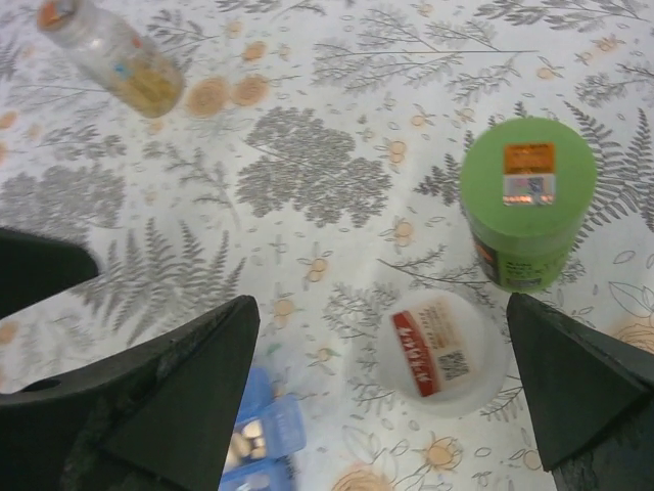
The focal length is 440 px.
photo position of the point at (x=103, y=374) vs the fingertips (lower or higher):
lower
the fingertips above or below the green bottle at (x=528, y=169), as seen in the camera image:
below
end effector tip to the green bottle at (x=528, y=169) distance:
74 mm
